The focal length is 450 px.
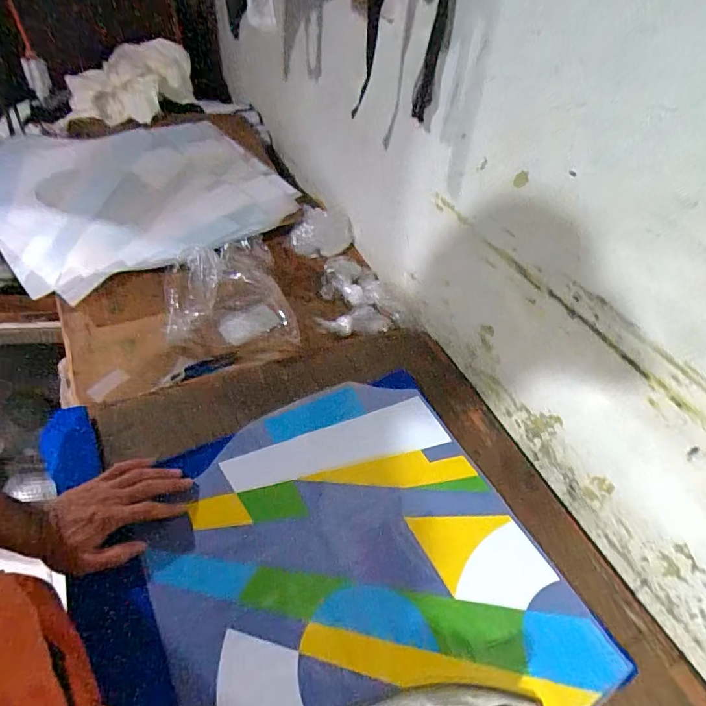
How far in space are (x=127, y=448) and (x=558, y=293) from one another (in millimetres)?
647

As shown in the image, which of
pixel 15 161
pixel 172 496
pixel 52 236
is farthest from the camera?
pixel 15 161

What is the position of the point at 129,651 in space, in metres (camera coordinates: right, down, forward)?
(-0.234, 0.313, 0.467)

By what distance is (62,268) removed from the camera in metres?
0.816

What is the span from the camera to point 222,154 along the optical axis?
1.089 m

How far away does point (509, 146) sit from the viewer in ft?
1.862

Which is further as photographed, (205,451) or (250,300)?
(250,300)

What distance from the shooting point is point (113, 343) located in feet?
2.541

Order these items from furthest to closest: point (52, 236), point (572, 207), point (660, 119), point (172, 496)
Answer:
point (52, 236) → point (172, 496) → point (572, 207) → point (660, 119)

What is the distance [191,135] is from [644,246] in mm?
1066

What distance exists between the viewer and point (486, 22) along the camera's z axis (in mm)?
545

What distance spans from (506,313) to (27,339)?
1.020m

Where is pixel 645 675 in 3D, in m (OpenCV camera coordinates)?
(0.331, 0.365, 0.505)

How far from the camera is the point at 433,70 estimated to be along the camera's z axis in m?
0.641

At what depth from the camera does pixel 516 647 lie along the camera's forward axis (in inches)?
19.92

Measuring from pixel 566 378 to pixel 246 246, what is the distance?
0.611 meters

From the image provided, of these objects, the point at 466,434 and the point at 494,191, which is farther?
the point at 466,434

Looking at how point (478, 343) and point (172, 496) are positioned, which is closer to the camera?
point (172, 496)

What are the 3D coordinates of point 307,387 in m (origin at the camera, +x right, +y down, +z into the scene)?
(-0.075, 0.056, 0.733)

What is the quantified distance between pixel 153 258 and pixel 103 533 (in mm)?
503

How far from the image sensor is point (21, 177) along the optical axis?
3.470ft

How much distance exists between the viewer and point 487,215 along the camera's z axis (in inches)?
24.82

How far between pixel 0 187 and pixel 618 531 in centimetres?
147.4
